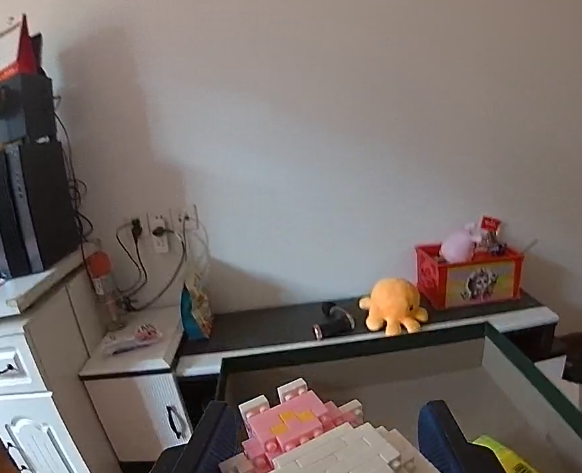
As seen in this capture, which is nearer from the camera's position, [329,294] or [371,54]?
[371,54]

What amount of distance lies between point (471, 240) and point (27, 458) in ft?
5.173

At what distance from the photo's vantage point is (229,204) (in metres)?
1.341

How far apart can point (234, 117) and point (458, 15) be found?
0.875 m

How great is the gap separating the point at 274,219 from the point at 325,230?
17.5 centimetres

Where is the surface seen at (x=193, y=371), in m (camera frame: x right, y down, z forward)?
(-0.272, 0.360, 1.056)

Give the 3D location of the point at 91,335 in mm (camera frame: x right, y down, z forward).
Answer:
(-633, 286, 1155)

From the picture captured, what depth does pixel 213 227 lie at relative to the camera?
1352 millimetres

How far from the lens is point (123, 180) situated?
130.1 cm

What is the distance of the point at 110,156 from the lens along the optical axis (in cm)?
128.1

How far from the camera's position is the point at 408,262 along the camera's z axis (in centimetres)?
141.6

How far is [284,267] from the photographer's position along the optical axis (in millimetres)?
1395

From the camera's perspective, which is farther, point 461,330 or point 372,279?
point 372,279

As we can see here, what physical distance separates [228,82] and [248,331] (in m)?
0.799

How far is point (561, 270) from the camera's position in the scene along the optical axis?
4.809ft

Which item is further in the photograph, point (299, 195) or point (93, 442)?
point (299, 195)

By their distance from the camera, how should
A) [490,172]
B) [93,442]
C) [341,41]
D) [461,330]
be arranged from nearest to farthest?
1. [461,330]
2. [93,442]
3. [341,41]
4. [490,172]

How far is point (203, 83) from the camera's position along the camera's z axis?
1255 millimetres

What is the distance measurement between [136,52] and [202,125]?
0.362 meters

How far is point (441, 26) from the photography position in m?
1.253

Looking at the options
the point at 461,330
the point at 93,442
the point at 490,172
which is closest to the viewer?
the point at 461,330

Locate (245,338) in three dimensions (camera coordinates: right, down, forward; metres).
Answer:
(-0.139, 0.303, 1.200)

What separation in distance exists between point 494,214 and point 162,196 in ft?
3.872
